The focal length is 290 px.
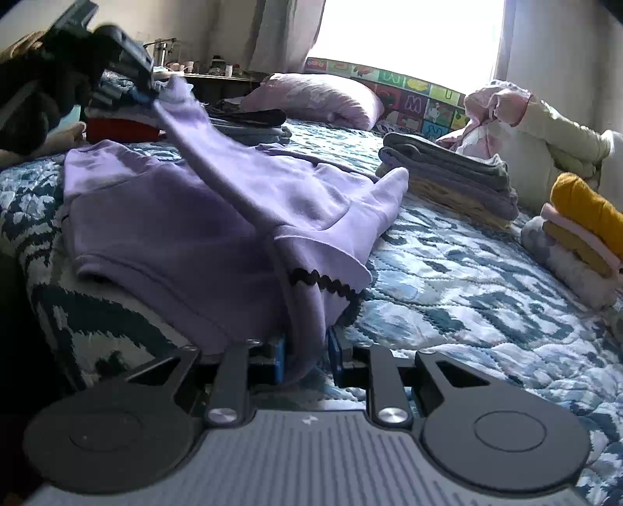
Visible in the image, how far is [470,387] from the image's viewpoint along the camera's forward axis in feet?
0.223

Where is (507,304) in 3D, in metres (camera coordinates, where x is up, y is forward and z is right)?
(-0.040, 0.232, 0.191)

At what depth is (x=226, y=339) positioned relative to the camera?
15.6 centimetres

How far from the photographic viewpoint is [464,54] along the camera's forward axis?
1.289 metres

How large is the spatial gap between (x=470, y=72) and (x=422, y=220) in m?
1.717

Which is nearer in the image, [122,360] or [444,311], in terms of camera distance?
[122,360]

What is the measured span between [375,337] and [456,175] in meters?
0.401

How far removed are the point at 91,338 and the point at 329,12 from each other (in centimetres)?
215.1

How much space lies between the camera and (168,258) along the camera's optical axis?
0.191 meters

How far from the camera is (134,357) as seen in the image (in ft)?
0.447

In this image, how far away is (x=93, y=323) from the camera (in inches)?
5.81

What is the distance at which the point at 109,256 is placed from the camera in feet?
0.594

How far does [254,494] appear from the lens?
0.036 metres

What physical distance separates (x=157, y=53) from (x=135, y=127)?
1.441 meters

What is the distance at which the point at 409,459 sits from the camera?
43mm

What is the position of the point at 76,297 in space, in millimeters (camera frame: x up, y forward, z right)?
(-25, 159, -167)

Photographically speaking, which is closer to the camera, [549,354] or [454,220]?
[549,354]

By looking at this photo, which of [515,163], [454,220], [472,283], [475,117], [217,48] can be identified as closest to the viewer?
[472,283]

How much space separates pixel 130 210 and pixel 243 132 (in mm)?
382

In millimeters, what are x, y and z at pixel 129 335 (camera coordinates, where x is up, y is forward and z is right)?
(-43, 147, -107)

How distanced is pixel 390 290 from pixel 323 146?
22.59 inches

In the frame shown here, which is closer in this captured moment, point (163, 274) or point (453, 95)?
point (163, 274)

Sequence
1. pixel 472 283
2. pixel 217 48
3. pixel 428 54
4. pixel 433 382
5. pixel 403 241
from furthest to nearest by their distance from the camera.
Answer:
pixel 217 48
pixel 428 54
pixel 403 241
pixel 472 283
pixel 433 382
